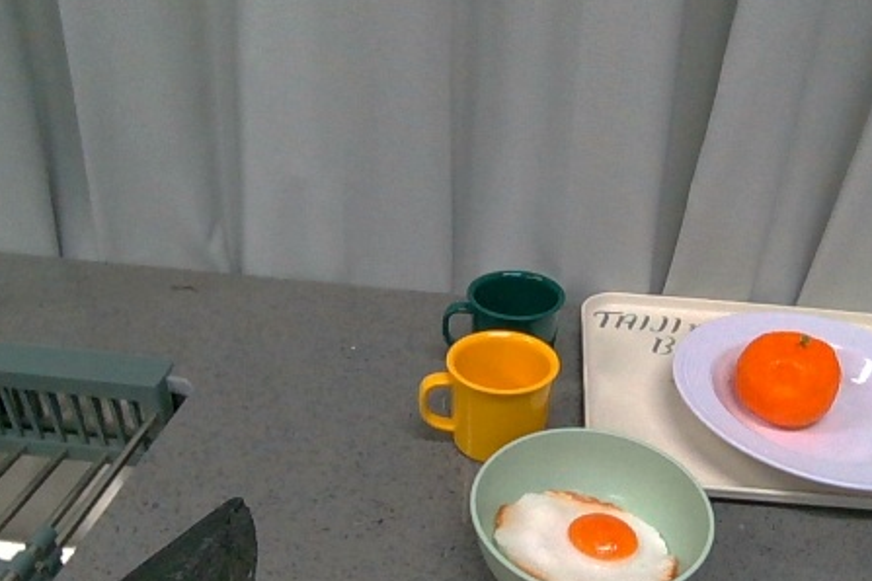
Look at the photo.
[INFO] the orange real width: 7 centimeters
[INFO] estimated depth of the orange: 56 centimeters
